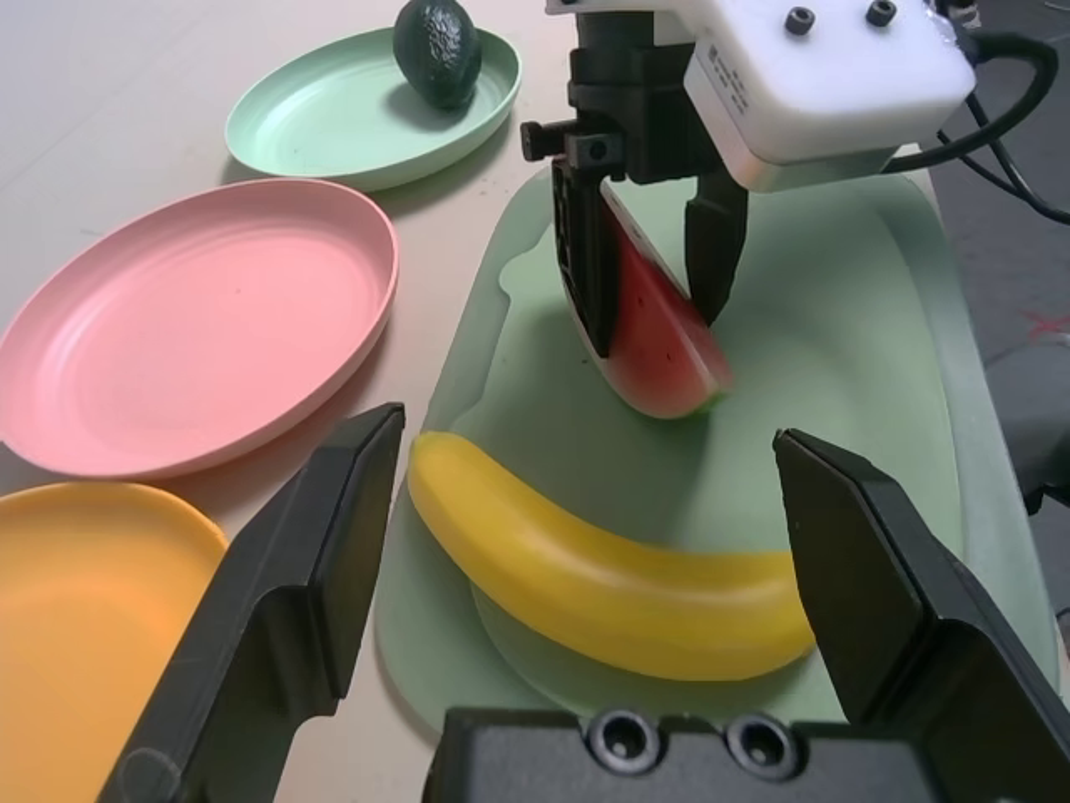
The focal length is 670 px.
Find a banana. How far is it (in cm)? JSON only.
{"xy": [641, 609], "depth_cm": 18.0}
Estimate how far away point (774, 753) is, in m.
0.060
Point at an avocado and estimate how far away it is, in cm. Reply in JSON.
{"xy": [437, 37], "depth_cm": 42.4}
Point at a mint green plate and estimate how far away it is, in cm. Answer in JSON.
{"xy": [336, 116], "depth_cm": 46.7}
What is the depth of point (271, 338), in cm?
32.8
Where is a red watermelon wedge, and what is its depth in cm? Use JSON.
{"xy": [666, 367], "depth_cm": 23.8}
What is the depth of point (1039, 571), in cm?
20.5
